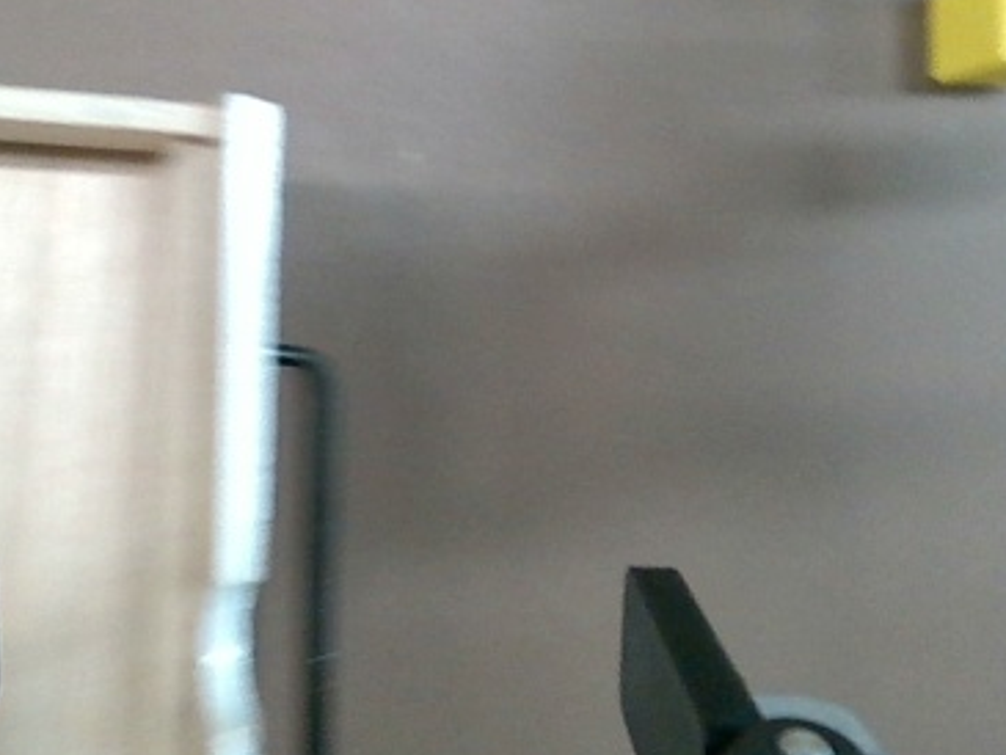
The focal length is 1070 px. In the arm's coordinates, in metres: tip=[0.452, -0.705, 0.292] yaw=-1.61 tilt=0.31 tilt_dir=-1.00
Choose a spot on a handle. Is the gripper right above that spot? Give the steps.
Handle: pixel (323, 417)
Spot straight below the gripper: (227, 508)
Offset right in the picture ≈ 0.063 m
Offset up in the picture ≈ 0.005 m
Picture right, in the arm's axes = (cos(yaw), sin(yaw)) = (cos(-1.61), sin(-1.61)) = (-0.039, -0.999)
Picture up, in the arm's axes = (-sin(yaw), cos(yaw)) = (0.999, -0.039)
Move = offset right × picture right + offset up × picture up = 0.063 × (-0.039, -0.999) + 0.005 × (0.999, -0.039) = (0.003, -0.063) m
Goal = tip + move = (0.452, -0.705) + (0.003, -0.063) = (0.455, -0.768) m
Distance to move = √(0.003² + (-0.063)²) = 0.063 m
Lined up (within 0.02 m)? 0.063 ≥ 0.02, so no
